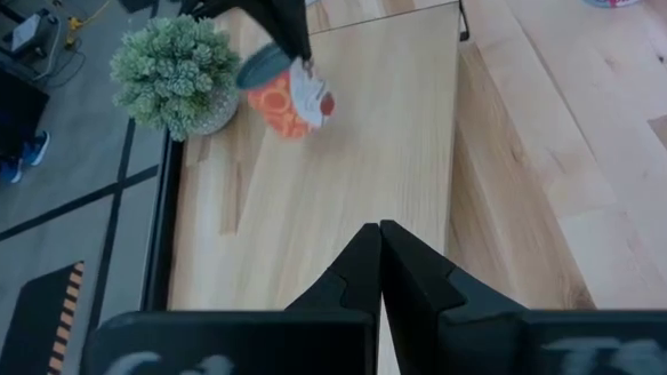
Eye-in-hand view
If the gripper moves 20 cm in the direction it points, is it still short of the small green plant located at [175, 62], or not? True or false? True.
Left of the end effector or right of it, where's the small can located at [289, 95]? Left.
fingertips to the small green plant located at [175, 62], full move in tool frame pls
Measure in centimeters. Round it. 20 cm left, then 3 cm up, then 32 cm forward.
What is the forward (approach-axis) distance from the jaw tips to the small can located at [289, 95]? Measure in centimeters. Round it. Roughly 18 cm.
